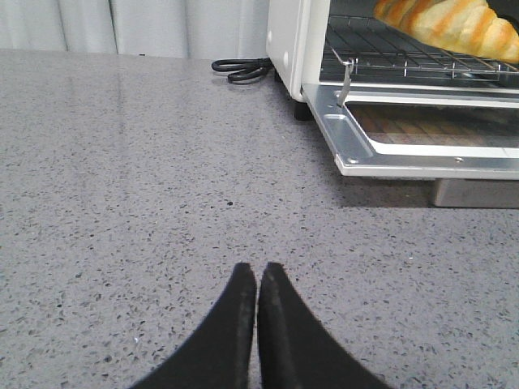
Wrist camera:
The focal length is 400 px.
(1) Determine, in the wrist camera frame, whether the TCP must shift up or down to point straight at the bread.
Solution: Up.
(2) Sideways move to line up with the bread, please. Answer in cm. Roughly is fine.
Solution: Right: 19 cm.
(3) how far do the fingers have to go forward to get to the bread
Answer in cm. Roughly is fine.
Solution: 30 cm.
